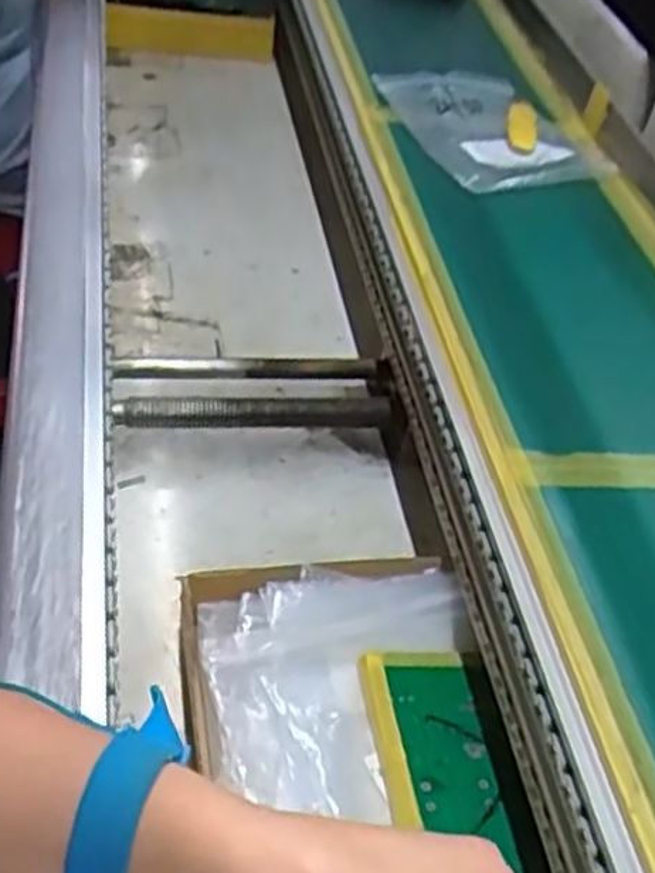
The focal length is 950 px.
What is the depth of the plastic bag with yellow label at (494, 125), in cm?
71.4
